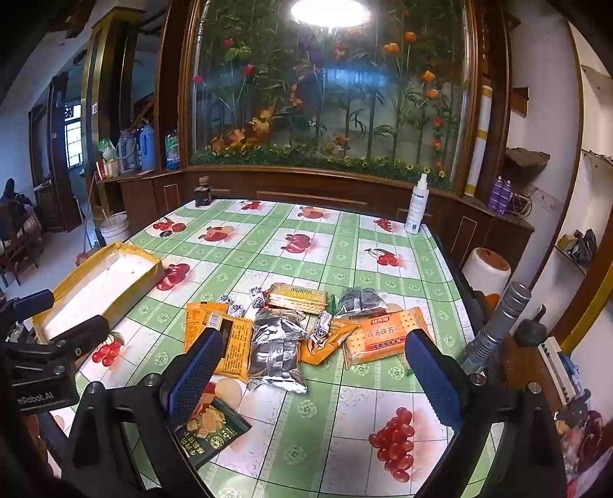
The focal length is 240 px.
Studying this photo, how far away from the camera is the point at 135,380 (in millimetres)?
216

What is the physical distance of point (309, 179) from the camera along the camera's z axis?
4.281 feet

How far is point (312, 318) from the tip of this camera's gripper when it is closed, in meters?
0.23

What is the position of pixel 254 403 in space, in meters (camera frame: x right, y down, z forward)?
(-0.066, 0.159, 0.228)

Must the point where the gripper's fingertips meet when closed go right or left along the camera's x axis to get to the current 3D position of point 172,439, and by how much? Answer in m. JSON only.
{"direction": "left", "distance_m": 0.038}

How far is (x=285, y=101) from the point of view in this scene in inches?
44.37

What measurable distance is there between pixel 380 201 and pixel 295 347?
1.21m

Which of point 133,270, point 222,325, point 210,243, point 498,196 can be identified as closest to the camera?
point 222,325

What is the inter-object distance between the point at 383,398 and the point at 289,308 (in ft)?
0.61

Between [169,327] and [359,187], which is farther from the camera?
[359,187]

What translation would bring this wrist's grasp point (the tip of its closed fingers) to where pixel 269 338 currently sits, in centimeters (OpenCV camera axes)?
(-5.1, 5.1, 13.5)

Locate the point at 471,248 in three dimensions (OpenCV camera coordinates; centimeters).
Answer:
(98.8, -9.9, 123.3)

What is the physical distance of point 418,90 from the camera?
998mm

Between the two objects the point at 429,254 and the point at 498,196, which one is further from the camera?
the point at 498,196

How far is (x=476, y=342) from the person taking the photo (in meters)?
0.24

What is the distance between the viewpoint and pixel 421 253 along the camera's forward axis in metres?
0.54

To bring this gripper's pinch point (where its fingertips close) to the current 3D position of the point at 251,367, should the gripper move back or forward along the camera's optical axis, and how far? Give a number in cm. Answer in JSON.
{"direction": "forward", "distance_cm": 12.1}

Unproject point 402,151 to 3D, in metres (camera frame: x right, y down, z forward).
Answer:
(0.537, -0.676, 1.228)

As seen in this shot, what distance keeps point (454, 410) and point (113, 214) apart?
2512mm

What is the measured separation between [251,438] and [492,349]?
11.80 inches

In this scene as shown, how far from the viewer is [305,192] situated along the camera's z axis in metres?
1.35

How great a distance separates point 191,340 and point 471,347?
1.228 feet

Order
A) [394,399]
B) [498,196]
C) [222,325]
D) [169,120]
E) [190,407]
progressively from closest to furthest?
1. [190,407]
2. [394,399]
3. [222,325]
4. [498,196]
5. [169,120]

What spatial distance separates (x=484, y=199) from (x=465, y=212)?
0.22 metres

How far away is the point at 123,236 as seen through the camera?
1.54m

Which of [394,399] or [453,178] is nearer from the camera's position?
[394,399]

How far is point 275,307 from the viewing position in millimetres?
358
